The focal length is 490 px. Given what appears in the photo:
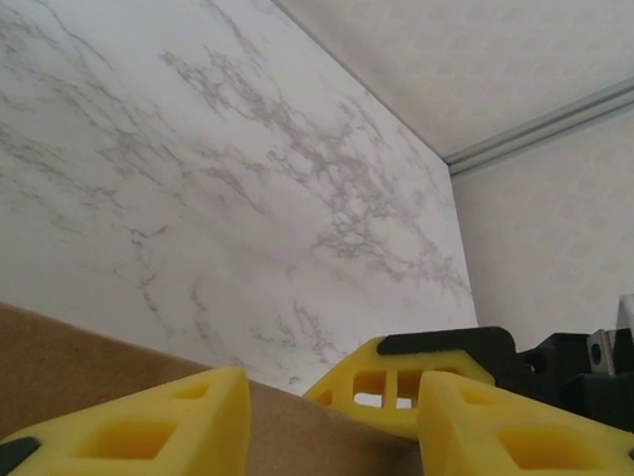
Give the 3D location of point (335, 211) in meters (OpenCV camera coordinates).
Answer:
(0.019, -0.026, 0.497)

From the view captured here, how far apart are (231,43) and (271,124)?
8.0 centimetres

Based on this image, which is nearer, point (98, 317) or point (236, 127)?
point (98, 317)

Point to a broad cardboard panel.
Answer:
(57,369)

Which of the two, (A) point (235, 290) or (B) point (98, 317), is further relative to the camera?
(A) point (235, 290)

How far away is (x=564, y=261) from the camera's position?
2.365 feet

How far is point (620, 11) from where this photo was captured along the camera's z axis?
1.950ft

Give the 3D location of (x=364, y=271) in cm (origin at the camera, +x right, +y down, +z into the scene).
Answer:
(4.9, 3.5, 50.6)

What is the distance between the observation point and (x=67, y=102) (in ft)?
0.959

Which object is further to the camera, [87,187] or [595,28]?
[595,28]

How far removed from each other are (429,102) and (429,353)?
0.668 m

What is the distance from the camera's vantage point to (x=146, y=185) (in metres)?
0.319

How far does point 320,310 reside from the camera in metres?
0.425

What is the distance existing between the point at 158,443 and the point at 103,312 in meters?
0.218

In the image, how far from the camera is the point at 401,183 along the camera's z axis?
65.3cm

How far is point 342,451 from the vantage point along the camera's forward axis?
0.394 ft

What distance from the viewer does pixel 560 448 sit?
6.9 cm

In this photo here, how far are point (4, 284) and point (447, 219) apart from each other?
627 mm
